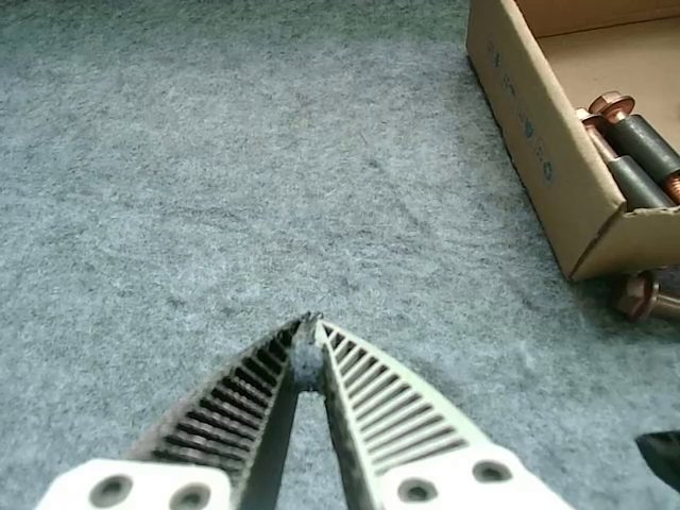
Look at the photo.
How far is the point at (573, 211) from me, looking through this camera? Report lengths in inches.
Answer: Around 7.0 in.
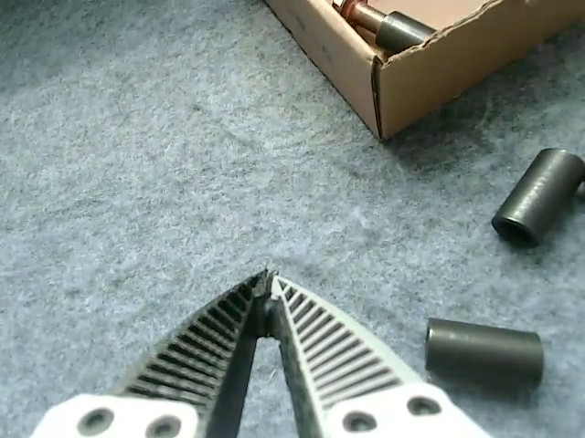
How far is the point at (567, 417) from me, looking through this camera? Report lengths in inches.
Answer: Around 5.2 in.
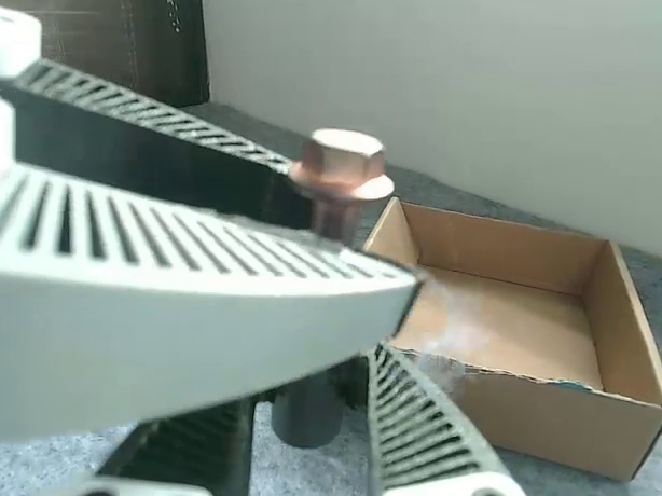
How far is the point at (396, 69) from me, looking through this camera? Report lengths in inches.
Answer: Around 20.0 in.
